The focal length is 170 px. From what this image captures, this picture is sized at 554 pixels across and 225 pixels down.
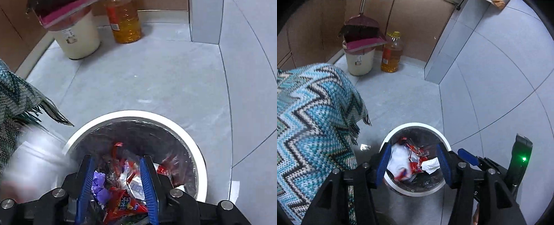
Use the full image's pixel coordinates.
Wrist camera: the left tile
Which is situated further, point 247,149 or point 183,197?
point 247,149

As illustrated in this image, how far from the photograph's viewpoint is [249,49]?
36.9 centimetres

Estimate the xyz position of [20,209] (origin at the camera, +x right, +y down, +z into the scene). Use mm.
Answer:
(-55, 47, 59)

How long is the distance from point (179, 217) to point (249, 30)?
483mm

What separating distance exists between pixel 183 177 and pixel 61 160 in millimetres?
215

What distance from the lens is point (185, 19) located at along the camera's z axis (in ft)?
2.81

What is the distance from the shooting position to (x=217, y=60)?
69.5 centimetres

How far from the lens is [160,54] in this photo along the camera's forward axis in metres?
0.76

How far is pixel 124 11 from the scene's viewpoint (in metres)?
0.70

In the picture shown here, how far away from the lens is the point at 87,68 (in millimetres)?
786

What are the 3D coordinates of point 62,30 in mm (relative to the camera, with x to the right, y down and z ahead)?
(-333, -376, 665)

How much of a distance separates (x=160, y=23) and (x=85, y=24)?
0.45 m

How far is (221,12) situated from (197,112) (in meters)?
0.46

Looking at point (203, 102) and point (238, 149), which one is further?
point (203, 102)

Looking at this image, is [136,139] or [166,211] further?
[136,139]

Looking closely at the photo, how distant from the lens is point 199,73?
66.7 cm

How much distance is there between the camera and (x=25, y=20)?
0.75 meters
